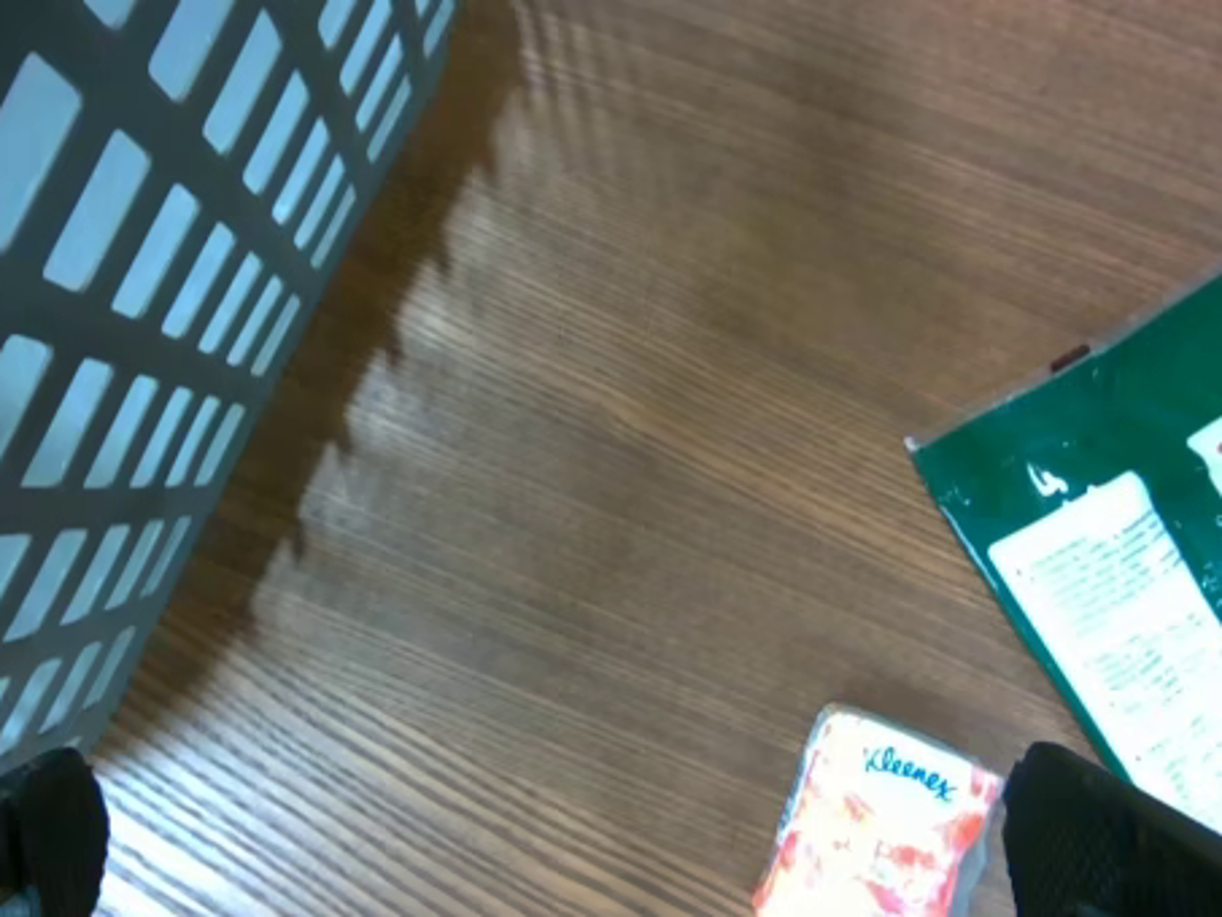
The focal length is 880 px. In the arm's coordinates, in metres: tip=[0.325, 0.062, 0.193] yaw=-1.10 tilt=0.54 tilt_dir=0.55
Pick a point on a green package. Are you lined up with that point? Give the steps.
Green package: at (1180, 500)
Spot straight below the gripper: (585, 634)
Gap right in the image ≈ 0.194 m
Gap up in the image ≈ 0.046 m
Image right, in the arm's axes = (cos(yaw), sin(yaw)) = (cos(-1.10), sin(-1.10)) = (0.454, -0.891)
Image up, in the arm's axes = (-sin(yaw), cos(yaw)) = (0.891, 0.454)
Move = gap right · image right + gap up · image up = 0.194 · (0.454, -0.891) + 0.046 · (0.891, 0.454) = (0.129, -0.152) m
New position = tip + move = (0.325, 0.062) + (0.129, -0.152) = (0.454, -0.090) m
Length of the move = √(0.129² + (-0.152)²) = 0.199 m
Lined up (within 0.02 m)? 0.199 ≥ 0.02, so no
